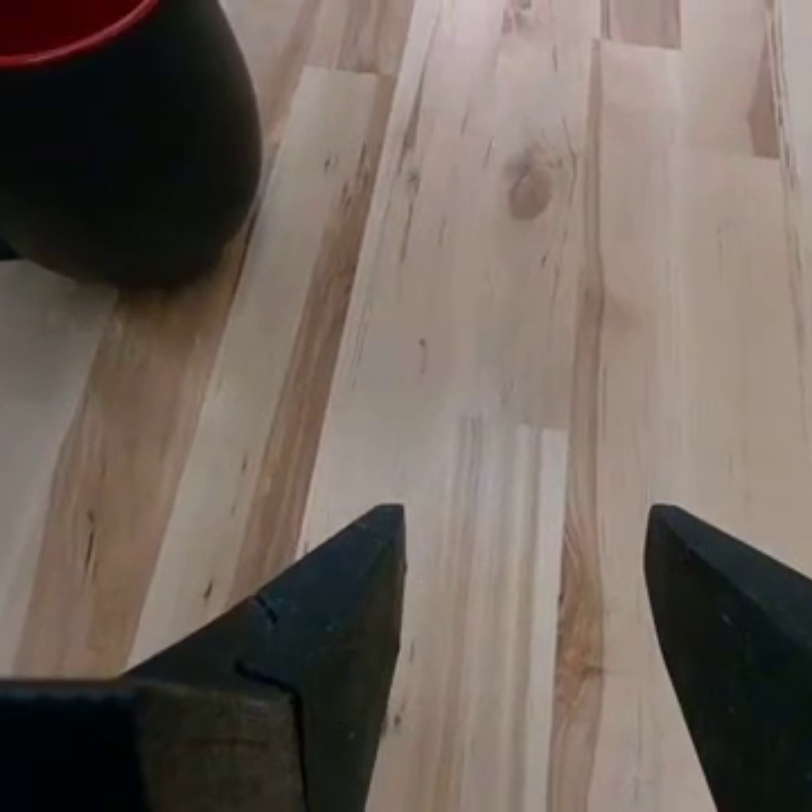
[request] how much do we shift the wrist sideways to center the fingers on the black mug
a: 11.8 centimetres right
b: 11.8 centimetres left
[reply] b
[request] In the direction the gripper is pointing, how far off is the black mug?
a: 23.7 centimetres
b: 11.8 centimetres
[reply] b
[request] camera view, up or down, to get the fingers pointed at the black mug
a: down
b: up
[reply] b
